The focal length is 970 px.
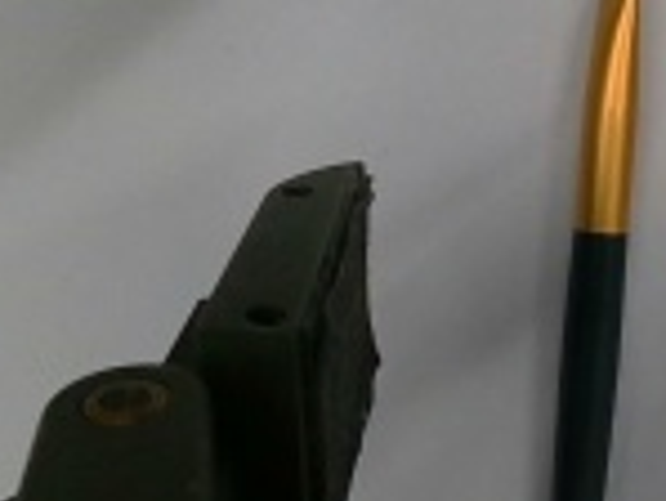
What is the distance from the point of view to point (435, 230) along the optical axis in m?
0.136

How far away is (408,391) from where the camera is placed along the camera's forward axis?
0.141 metres

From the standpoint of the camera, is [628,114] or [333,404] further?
[628,114]

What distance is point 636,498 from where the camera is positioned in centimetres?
13.8

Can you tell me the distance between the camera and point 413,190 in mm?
135

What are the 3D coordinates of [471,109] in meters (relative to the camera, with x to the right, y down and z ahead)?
(0.019, -0.019, 0.132)

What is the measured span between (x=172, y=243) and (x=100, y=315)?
0.050 feet

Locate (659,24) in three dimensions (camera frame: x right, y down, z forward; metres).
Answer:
(0.044, -0.031, 0.126)

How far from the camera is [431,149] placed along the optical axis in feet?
0.440

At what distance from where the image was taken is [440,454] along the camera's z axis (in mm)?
142

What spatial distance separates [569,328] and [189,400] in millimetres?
72

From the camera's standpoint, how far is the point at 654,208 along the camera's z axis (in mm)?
130

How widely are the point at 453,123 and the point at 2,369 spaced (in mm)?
75

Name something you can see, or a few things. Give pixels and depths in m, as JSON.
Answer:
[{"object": "handle", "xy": [583, 382], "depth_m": 0.133}]

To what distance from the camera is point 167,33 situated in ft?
0.451

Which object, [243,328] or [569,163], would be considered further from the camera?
[569,163]

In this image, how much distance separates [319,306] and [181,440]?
17 millimetres
